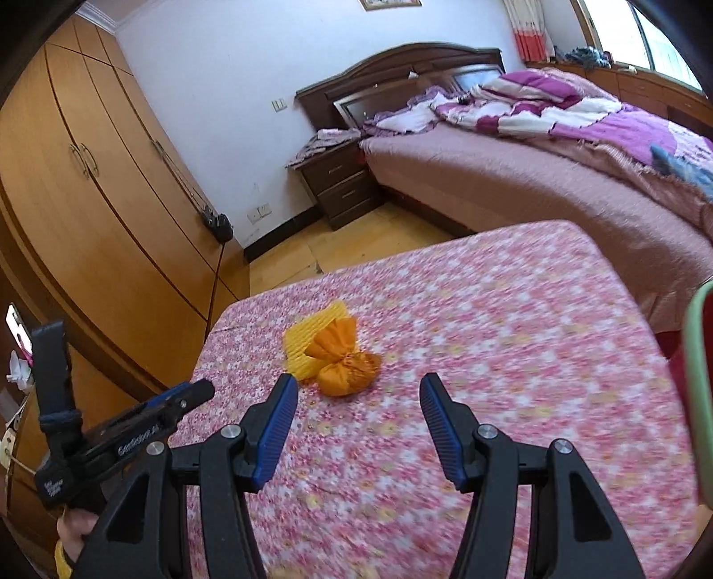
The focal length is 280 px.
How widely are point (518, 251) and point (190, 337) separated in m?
0.868

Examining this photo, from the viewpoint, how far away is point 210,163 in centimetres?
150.7

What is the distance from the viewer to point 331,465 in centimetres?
19.6

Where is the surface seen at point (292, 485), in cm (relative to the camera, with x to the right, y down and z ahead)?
(-5.5, 15.0, 19.3)

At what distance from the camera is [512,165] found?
0.661 m

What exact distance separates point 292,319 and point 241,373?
9.8cm

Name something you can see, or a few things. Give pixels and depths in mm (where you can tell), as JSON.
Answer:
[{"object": "large bed", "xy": [535, 156], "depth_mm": 645}, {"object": "pink floral tablecloth", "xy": [513, 339], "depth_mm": 208}, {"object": "green-rimmed red bin", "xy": [698, 392]}, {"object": "orange knotted bag", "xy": [346, 363], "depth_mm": 234}, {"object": "dark nightstand", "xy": [343, 187], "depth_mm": 1639}, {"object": "wooden wardrobe", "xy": [89, 187]}]

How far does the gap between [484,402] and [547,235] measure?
0.227 m

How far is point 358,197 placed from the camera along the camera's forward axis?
66.94 inches

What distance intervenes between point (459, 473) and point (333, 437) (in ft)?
0.555

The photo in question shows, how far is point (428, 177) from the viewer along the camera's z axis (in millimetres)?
1067

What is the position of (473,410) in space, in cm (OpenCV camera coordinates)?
(8.8, 7.7, 18.4)

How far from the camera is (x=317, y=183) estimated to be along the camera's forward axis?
1.573m

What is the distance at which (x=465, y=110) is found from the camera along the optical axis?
46.67 inches

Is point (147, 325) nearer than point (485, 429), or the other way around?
point (485, 429)

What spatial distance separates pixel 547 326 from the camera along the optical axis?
19.9 centimetres

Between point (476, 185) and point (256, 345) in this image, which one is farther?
point (476, 185)

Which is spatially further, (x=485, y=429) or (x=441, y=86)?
(x=441, y=86)
